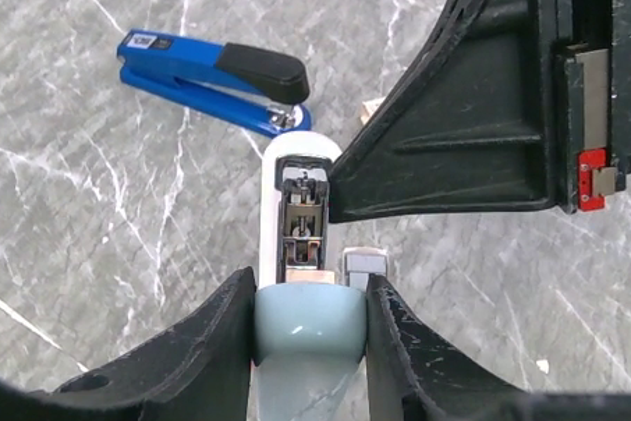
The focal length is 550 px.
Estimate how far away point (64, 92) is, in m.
0.412
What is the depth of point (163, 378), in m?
0.079
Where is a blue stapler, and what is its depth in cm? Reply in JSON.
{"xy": [191, 71], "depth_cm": 39.1}
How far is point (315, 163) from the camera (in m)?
0.186
